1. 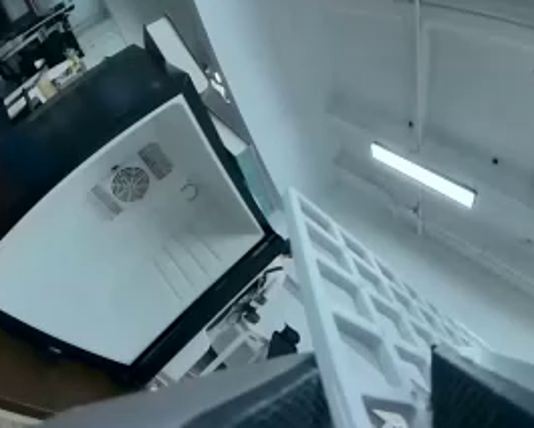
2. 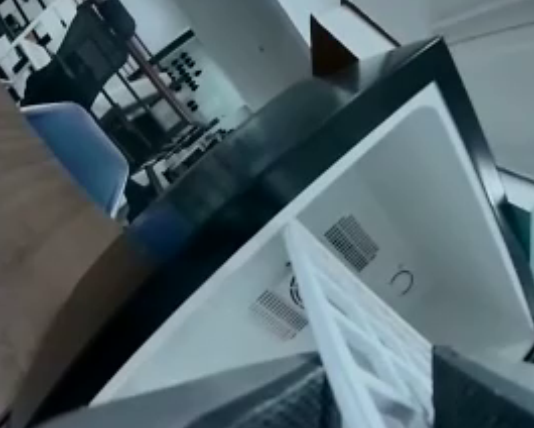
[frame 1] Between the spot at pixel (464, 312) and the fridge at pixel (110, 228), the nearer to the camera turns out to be the fridge at pixel (110, 228).
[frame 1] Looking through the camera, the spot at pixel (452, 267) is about ten feet away.
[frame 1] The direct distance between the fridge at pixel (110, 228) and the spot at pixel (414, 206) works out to eleven feet.
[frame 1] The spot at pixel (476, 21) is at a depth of five feet.
